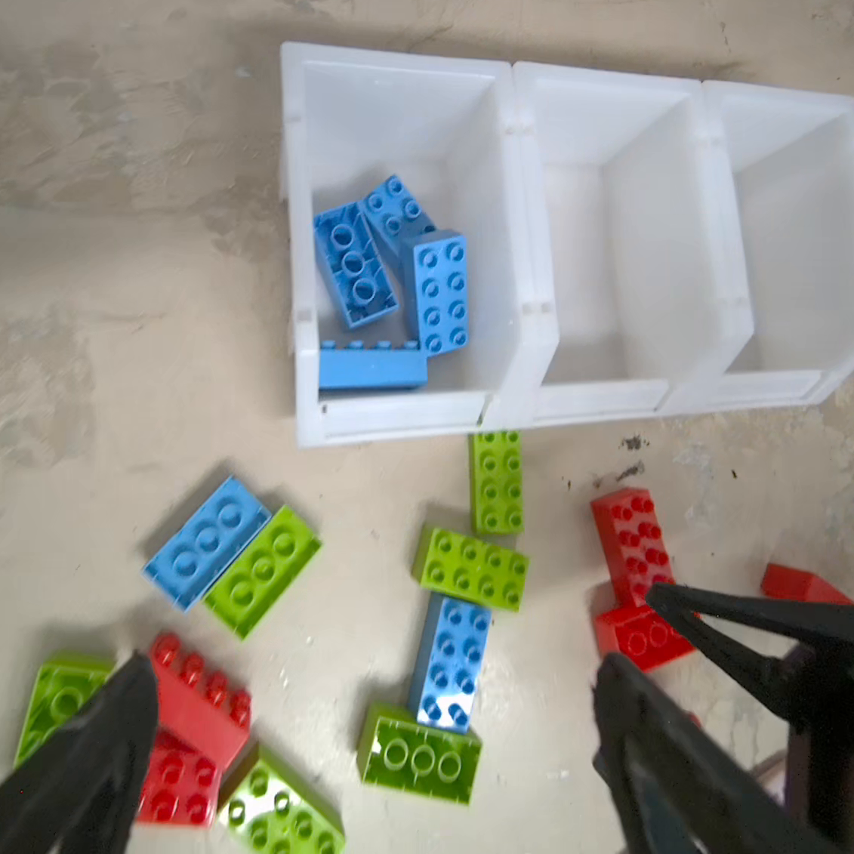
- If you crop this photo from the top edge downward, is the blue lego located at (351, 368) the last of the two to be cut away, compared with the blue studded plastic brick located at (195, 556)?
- no
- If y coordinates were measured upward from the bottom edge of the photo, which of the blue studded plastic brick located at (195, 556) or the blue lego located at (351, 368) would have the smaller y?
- the blue studded plastic brick
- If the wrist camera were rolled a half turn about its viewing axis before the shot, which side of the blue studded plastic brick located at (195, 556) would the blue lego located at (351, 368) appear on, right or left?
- left
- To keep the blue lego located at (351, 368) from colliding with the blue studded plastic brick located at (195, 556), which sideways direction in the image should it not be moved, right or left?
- left
